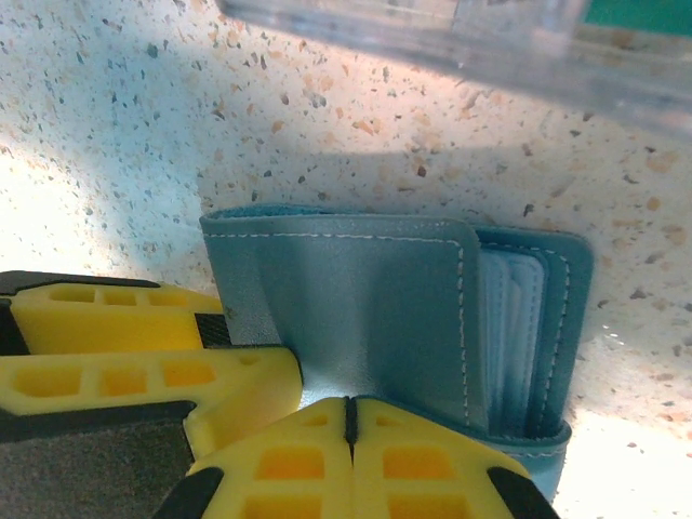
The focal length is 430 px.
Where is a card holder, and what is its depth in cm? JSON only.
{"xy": [385, 305], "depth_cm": 8.5}
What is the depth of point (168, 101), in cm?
11.2
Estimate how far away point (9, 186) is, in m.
0.17
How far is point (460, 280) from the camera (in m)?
0.07
